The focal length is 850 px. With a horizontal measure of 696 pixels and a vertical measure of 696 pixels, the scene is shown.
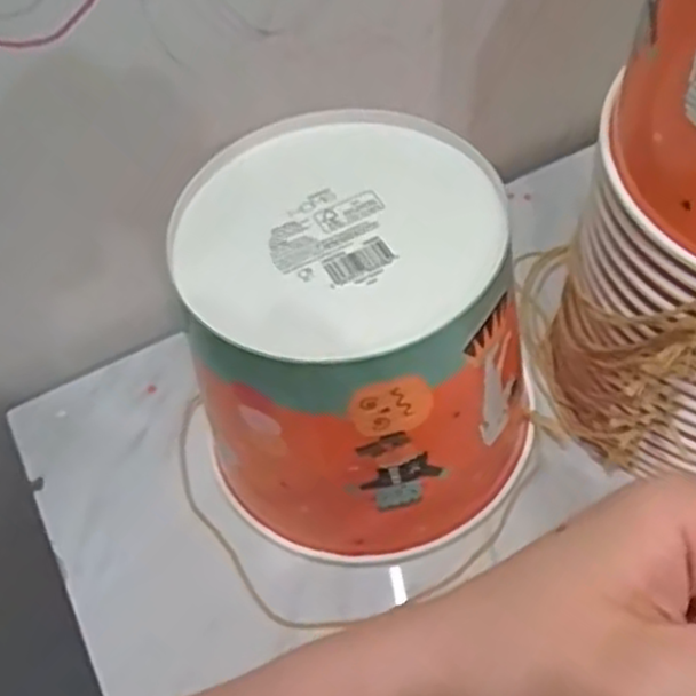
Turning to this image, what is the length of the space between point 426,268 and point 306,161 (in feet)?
0.242

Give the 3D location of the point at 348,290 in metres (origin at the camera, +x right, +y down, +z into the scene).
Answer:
(0.000, -0.021, 0.322)

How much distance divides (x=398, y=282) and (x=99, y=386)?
0.215m

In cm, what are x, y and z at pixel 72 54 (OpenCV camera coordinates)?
(-11.4, -12.1, 36.8)

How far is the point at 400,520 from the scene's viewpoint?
14.67 inches

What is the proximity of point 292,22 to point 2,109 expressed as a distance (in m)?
0.131

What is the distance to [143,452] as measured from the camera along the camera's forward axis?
43.8 cm

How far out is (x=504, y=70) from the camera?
47.6cm

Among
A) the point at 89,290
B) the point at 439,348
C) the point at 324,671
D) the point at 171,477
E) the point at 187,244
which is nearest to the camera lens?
the point at 324,671

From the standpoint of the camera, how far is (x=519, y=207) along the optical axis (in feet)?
1.669

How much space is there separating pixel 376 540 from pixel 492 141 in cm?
25.5

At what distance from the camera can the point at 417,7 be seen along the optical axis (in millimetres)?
421

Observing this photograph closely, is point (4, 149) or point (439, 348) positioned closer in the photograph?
point (439, 348)

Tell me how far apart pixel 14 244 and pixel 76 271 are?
3.5cm

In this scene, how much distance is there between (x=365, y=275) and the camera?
12.80 inches

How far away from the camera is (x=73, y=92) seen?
1.251 feet

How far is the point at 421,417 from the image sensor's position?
12.64 inches

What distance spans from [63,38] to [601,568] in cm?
29.8

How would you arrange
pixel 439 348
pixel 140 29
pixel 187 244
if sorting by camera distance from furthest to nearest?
pixel 140 29, pixel 187 244, pixel 439 348

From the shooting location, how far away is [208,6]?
1.235ft

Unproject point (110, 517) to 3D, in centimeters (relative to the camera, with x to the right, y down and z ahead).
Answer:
(-11.6, 8.3, 41.8)

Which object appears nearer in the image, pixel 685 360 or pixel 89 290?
pixel 685 360
